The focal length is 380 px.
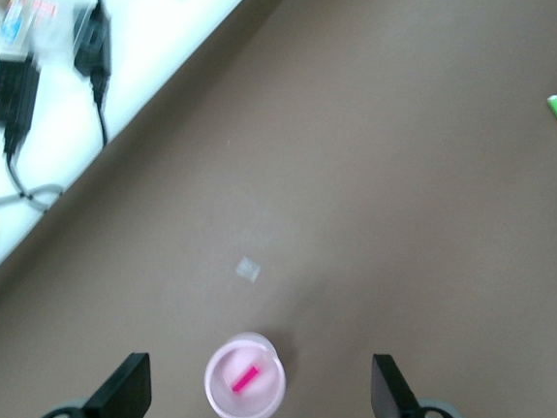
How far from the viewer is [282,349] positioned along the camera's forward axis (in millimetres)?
522

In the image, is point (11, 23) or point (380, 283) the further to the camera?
point (11, 23)

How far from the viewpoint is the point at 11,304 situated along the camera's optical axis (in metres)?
0.522

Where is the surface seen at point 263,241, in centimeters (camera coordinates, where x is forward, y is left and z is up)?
(55.4, 2.3, -4.9)

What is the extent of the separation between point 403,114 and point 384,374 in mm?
547

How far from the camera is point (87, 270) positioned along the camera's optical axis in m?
0.536

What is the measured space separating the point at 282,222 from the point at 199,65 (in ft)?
0.947

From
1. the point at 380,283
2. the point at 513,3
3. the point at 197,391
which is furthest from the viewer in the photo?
the point at 513,3

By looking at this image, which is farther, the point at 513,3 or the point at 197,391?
the point at 513,3

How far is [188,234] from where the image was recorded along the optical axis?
55.2 centimetres

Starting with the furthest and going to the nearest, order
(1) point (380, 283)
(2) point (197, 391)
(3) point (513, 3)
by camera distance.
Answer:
(3) point (513, 3), (1) point (380, 283), (2) point (197, 391)

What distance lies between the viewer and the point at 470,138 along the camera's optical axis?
1.971ft

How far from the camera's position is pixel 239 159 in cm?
58.0

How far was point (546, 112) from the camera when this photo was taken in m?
0.616

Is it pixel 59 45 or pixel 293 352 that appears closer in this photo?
pixel 293 352

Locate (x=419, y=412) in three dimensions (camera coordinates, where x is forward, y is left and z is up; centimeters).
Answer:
(10.5, -4.1, -5.9)

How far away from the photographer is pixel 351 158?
0.586 metres

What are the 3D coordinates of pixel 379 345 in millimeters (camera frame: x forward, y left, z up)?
(527, -144, -196)

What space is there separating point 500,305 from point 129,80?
66.6 centimetres

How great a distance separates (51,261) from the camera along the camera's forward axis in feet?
1.760

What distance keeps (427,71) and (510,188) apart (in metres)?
0.234

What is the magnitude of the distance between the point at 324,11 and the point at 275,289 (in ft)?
1.541

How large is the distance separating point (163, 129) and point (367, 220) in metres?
0.343
